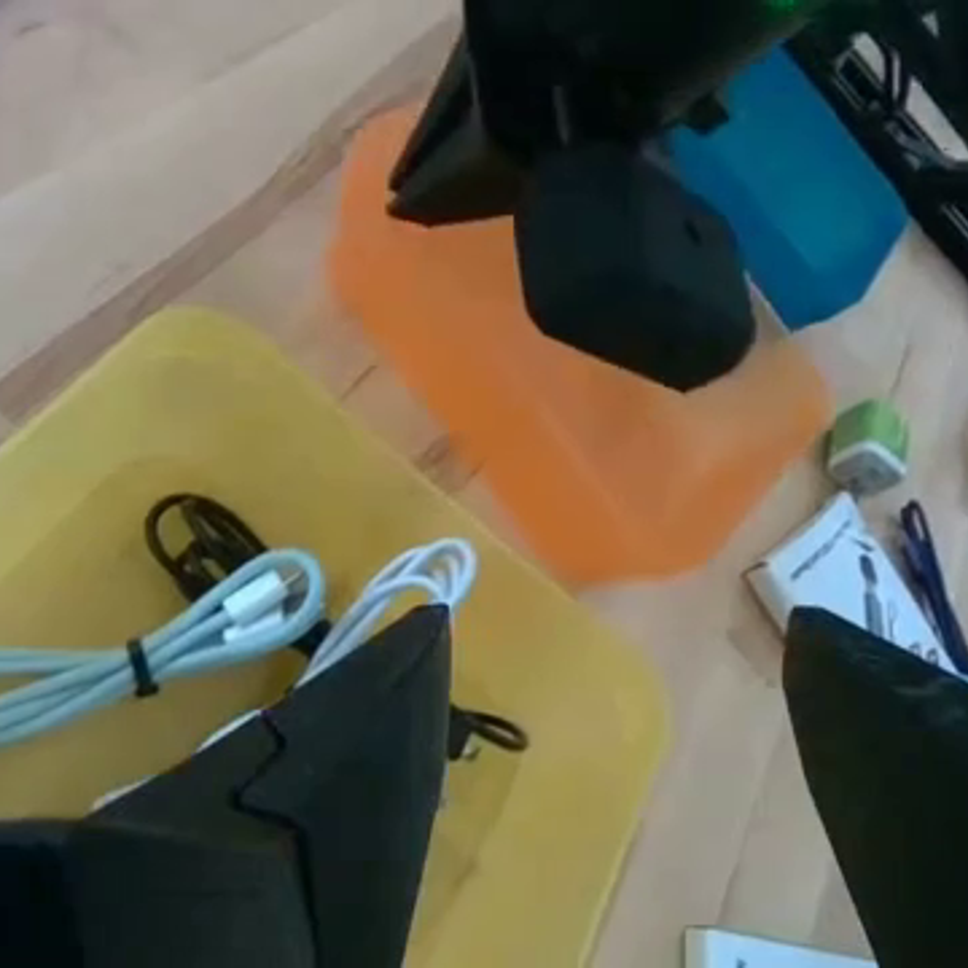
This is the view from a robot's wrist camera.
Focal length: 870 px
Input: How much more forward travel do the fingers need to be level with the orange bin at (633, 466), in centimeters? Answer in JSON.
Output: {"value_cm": 27.4}
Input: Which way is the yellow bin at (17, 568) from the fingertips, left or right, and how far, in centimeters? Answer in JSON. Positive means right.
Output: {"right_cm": -15.6}
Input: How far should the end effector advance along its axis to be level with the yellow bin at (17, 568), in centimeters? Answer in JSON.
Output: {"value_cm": 12.2}
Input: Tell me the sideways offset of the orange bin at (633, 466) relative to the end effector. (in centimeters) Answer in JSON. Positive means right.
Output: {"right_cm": 2.9}
